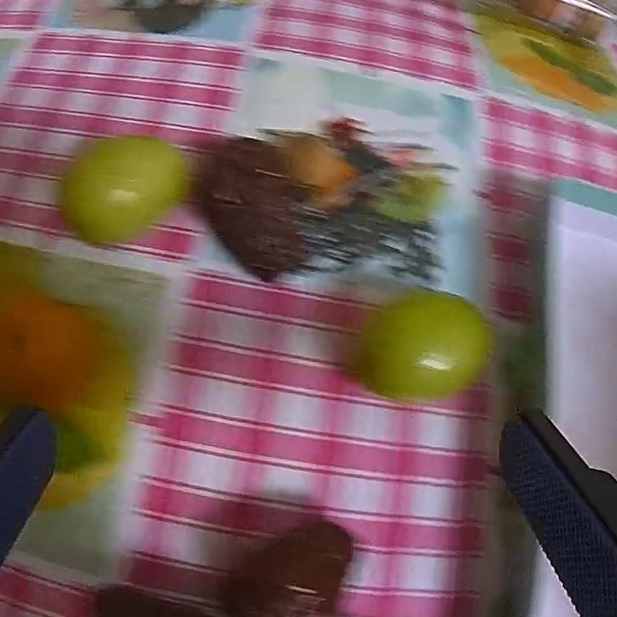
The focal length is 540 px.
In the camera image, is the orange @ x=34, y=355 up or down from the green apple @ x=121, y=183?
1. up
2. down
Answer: 2
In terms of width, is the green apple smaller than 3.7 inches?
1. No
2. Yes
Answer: 2
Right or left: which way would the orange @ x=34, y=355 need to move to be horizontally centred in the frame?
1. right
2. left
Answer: 1
